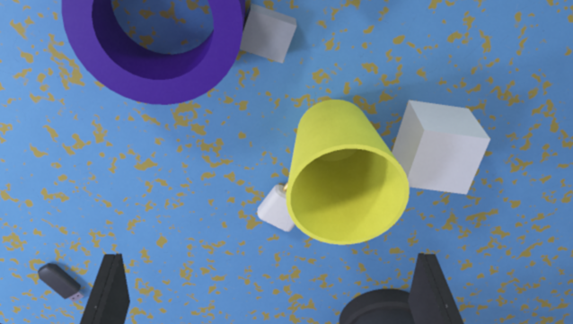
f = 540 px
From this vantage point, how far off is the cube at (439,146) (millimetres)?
388 mm from the camera.
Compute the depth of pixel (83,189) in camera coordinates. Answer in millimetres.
456 mm.
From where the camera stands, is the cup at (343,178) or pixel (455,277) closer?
The cup at (343,178), I think.
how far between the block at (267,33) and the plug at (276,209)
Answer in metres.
Somewhere around 0.153 m.
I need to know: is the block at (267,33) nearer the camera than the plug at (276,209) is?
yes
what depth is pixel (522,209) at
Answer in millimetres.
482 mm, roughly.
